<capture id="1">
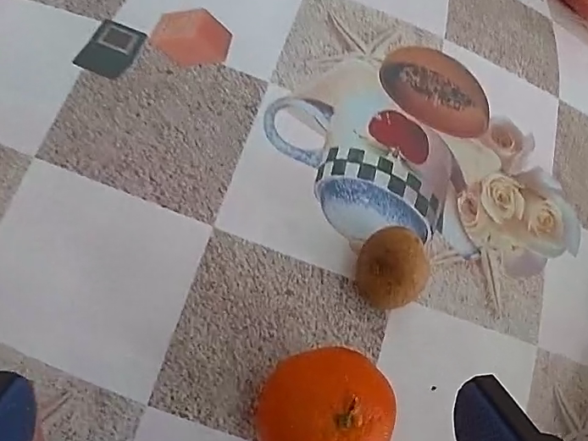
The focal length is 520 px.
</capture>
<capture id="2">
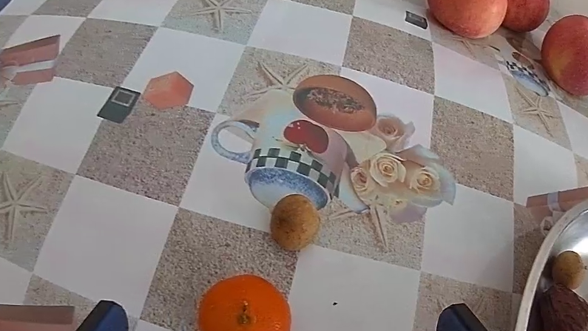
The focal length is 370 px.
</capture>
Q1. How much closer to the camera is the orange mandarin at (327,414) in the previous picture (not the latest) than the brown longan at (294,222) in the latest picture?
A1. 46 mm

